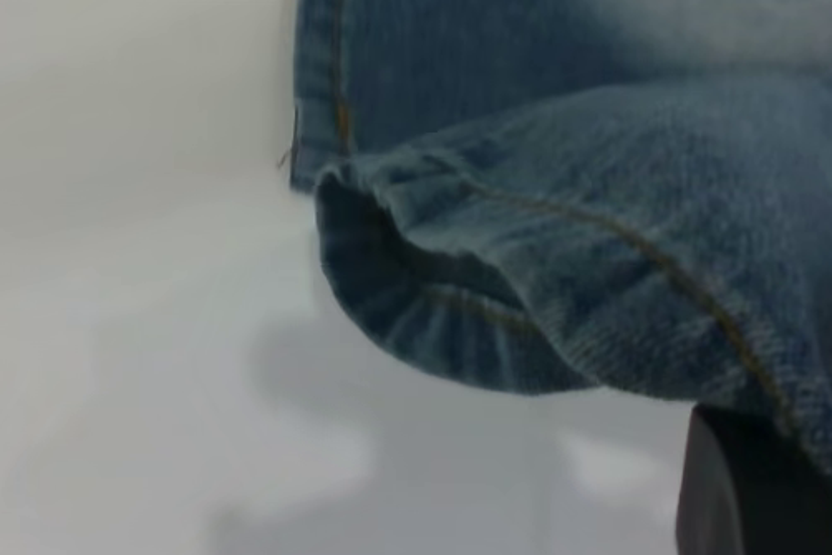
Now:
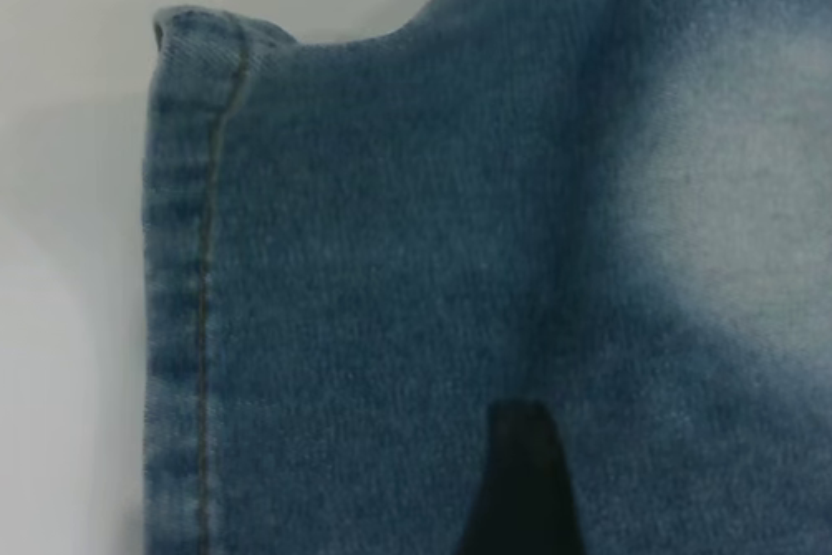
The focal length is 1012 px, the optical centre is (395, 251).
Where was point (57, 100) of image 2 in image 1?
out of view
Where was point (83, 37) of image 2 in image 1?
out of view
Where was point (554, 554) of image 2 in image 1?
on the gripper
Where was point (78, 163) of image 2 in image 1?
out of view
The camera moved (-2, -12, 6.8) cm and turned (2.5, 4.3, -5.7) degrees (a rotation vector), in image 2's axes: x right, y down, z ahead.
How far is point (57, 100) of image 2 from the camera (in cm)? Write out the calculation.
In image 1: out of view, so can't triangulate
Estimated depth ~ 27.4 cm
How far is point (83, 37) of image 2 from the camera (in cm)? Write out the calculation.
In image 1: out of view, so can't triangulate
Estimated depth ~ 27.8 cm
